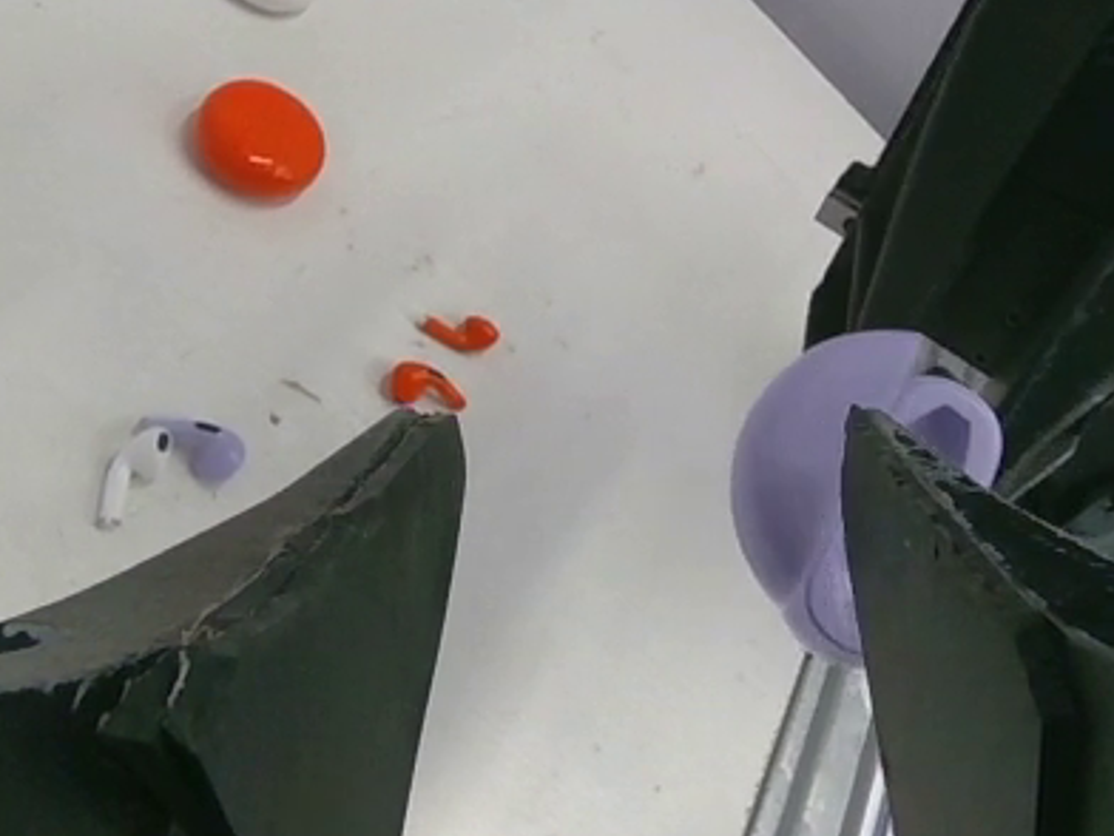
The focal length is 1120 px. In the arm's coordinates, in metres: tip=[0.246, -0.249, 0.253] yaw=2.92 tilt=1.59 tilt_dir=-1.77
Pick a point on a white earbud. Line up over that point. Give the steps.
White earbud: pixel (140, 459)
Where the gripper would land: (121, 833)
Error right in the image ≈ -0.029 m
Error up in the image ≈ 0.100 m
Image right, in the arm's axes = (cos(yaw), sin(yaw)) = (cos(2.92), sin(2.92)) = (-0.976, 0.220)
Image up, in the arm's axes = (-sin(yaw), cos(yaw)) = (-0.220, -0.976)
Move = error right × image right + error up × image up = -0.029 × (-0.976, 0.220) + 0.100 × (-0.220, -0.976) = (0.006, -0.104) m
Goal = tip + move = (0.246, -0.249) + (0.006, -0.104) = (0.252, -0.353) m
Length of the move = √(0.006² + (-0.104)²) = 0.104 m
Already lined up (within 0.02 m)? 0.104 ≥ 0.02, so no
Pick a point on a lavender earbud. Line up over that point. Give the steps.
Lavender earbud: pixel (208, 445)
Where the gripper would land: (121, 833)
Error right in the image ≈ -0.011 m (as if seen from straight overhead; perspective puts the point's pixel right of the landing spot)
Error up in the image ≈ 0.110 m
Image right, in the arm's axes = (cos(yaw), sin(yaw)) = (cos(2.92), sin(2.92)) = (-0.976, 0.220)
Image up, in the arm's axes = (-sin(yaw), cos(yaw)) = (-0.220, -0.976)
Move = error right × image right + error up × image up = -0.011 × (-0.976, 0.220) + 0.110 × (-0.220, -0.976) = (-0.013, -0.110) m
Goal = tip + move = (0.246, -0.249) + (-0.013, -0.110) = (0.233, -0.359) m
Length of the move = √((-0.013)² + (-0.110)²) = 0.111 m
Already lined up (within 0.02 m)? 0.111 ≥ 0.02, so no
